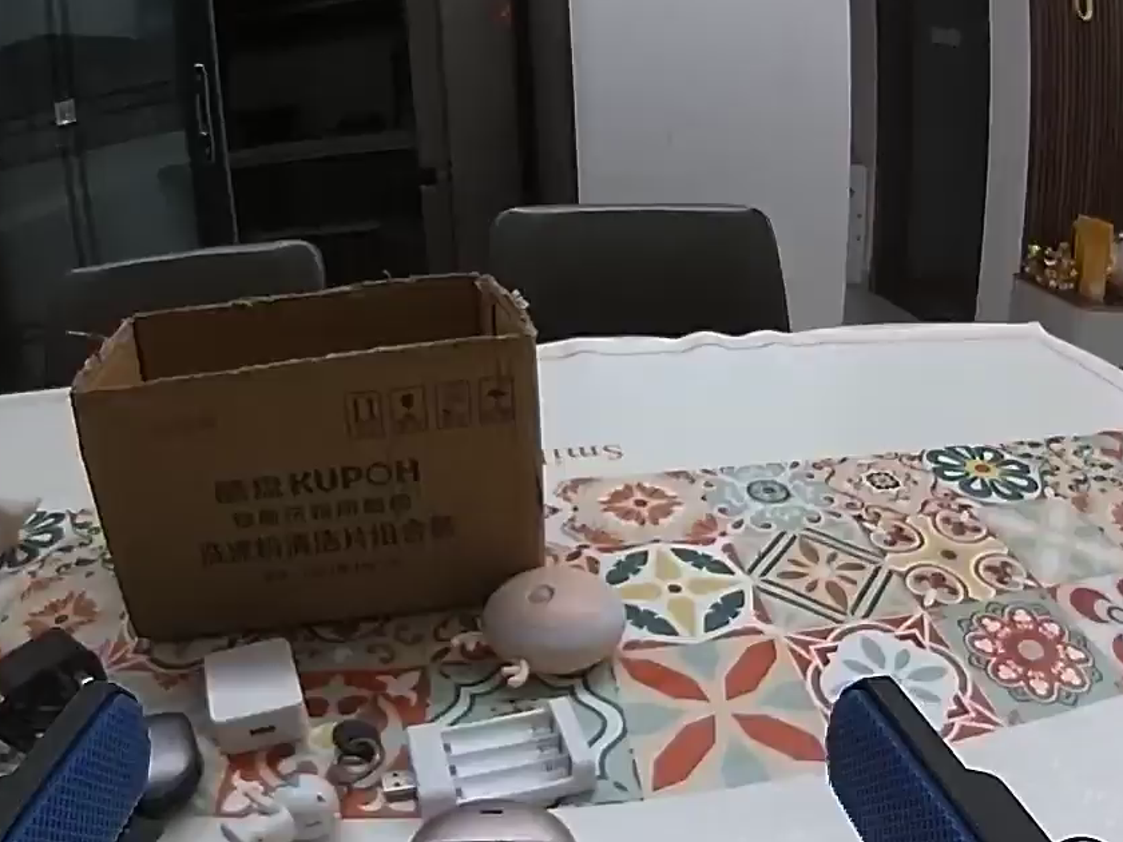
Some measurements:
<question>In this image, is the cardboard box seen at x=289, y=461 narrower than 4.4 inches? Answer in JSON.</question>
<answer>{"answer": false}</answer>
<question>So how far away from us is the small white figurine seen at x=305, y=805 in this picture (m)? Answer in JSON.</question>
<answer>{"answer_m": 0.295}</answer>
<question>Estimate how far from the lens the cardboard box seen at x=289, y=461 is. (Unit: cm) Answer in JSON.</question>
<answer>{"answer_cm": 38.8}</answer>
